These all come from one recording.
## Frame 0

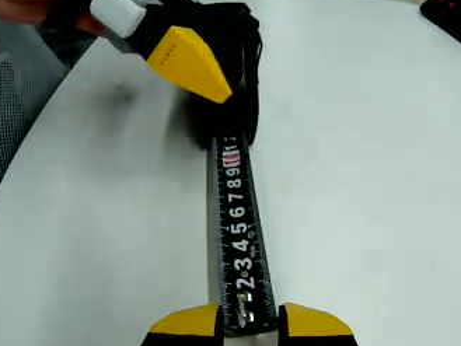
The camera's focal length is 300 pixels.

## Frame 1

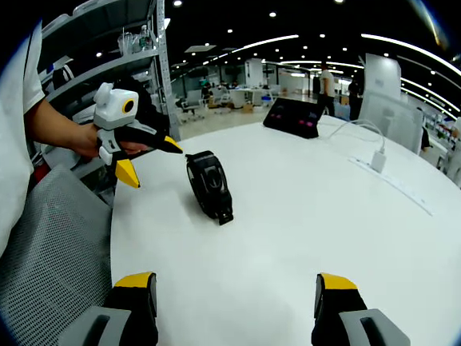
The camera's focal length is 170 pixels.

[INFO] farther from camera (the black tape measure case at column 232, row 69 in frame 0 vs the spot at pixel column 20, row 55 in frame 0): The spot at pixel column 20, row 55 in frame 0.
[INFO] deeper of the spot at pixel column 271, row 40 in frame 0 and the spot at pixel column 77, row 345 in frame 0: The spot at pixel column 271, row 40 in frame 0.
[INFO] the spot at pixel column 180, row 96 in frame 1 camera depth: 499.3 centimeters.
